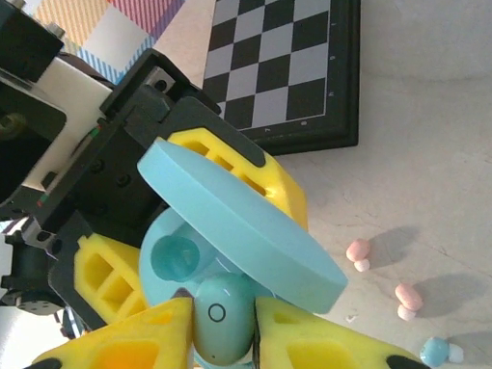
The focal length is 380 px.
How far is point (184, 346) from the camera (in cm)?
6.9
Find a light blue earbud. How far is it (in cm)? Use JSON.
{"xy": [225, 323], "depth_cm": 8.4}
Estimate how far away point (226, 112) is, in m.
0.431
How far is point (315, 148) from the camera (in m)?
0.387
